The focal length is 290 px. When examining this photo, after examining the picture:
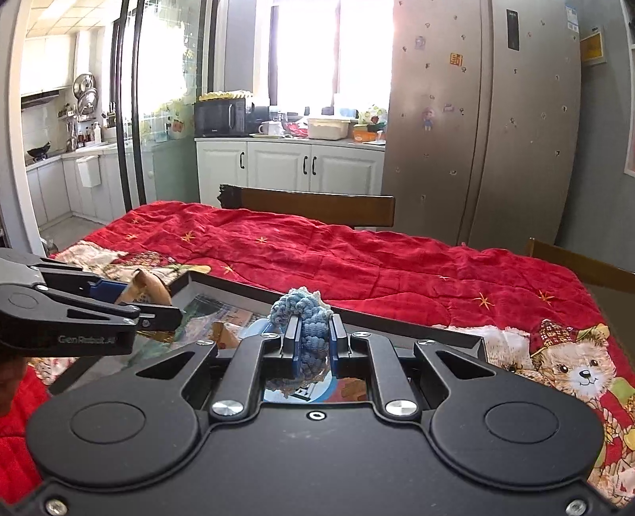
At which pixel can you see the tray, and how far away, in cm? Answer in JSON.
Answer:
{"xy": [254, 292], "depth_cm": 30.3}

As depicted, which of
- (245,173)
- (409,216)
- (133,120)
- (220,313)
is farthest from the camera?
(245,173)

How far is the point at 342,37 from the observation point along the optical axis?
175.7 centimetres

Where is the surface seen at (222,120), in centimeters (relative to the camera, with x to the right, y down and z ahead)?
(-64.1, -89.2, 184.3)

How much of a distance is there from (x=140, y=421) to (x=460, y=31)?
143.0 cm

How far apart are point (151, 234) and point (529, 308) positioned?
62.9 cm

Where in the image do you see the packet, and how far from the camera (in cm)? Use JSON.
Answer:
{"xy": [149, 287], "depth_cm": 19.2}

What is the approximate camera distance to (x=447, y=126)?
1.094 metres

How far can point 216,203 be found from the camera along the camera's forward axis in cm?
211.0

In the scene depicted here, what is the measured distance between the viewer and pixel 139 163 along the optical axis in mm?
1621

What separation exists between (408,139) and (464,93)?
0.336 metres

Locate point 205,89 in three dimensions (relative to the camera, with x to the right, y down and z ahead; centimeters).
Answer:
(-89.1, -130.5, 203.3)

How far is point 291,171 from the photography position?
1805 mm

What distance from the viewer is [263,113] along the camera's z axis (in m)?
1.944

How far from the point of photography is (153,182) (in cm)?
185.8

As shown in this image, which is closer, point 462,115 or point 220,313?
point 220,313

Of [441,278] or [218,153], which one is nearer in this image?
[441,278]

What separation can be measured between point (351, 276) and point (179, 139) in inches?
82.54

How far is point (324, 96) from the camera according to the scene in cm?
199.3
